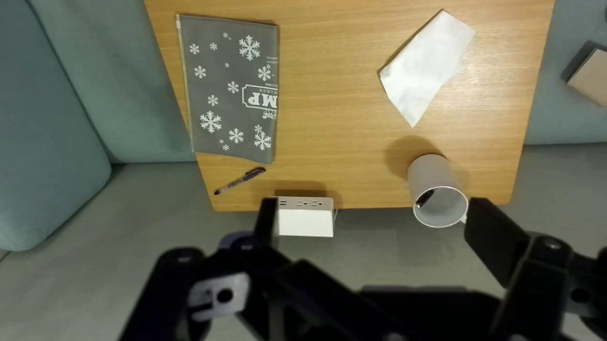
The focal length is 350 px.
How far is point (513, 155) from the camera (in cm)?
67.4
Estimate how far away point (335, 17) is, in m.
0.568
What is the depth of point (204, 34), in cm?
59.6
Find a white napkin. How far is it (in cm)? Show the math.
Position in the image: (424, 65)
Edge pixels: (404, 47), (446, 81)
Span in the image = sqrt((446 - 404)^2 + (81 - 47)^2) = 54 px
True span: about 9.7 cm
Distance from the camera = focal length * true span / span in the image = 350 * 9.7 / 54 = 62.9 cm
